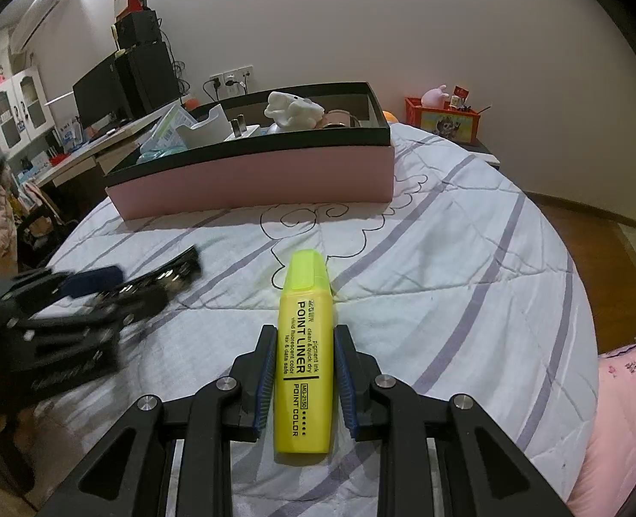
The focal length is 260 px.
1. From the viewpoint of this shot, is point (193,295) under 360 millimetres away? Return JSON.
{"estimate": true}
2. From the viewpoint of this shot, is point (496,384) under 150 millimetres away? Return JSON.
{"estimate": true}
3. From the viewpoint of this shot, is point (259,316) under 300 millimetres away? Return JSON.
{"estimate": true}
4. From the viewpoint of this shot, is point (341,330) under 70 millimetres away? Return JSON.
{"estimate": false}
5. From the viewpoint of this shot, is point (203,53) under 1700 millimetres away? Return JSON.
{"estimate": true}
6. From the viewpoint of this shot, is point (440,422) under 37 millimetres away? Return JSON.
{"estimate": false}
